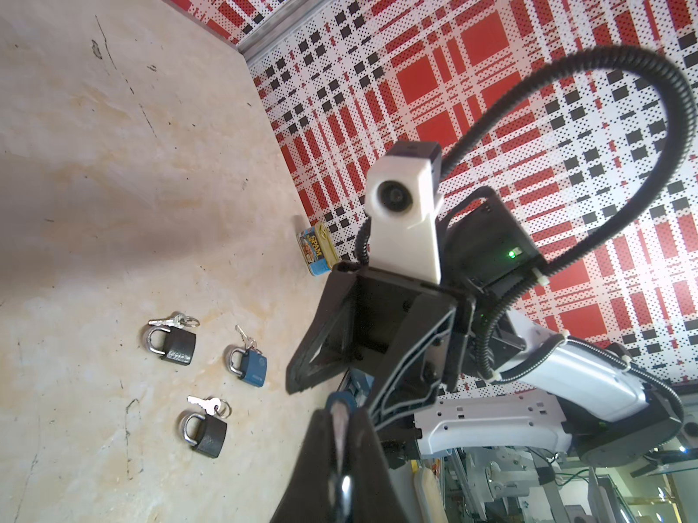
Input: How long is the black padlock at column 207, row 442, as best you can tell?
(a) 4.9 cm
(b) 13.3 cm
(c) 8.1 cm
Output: (a) 4.9 cm
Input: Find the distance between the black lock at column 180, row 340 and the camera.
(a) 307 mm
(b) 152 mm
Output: (a) 307 mm
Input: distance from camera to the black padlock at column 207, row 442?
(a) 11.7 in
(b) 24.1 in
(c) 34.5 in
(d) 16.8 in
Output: (a) 11.7 in
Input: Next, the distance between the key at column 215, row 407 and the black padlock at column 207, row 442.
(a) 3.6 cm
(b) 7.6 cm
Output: (a) 3.6 cm
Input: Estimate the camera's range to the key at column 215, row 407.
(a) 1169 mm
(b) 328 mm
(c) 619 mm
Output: (b) 328 mm
